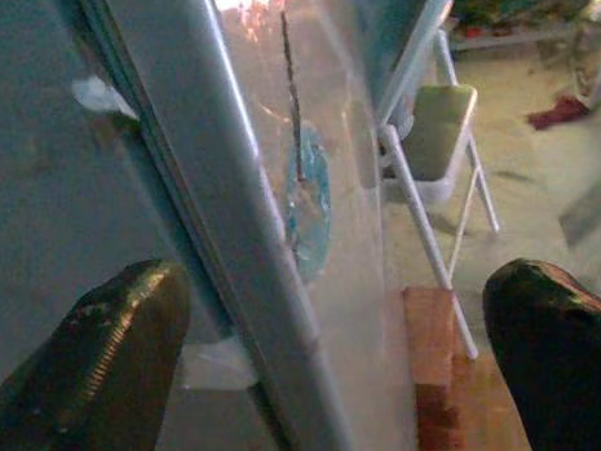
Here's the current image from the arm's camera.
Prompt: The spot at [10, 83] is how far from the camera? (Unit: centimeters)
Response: 18.3 cm

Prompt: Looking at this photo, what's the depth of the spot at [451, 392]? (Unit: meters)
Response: 0.777 m

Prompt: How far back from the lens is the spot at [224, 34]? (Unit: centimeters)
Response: 18.8 cm

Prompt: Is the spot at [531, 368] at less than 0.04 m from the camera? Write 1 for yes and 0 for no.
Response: 0

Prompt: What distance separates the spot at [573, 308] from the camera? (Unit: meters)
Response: 0.075 m

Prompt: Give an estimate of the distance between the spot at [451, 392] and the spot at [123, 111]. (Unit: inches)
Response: 28.4 in

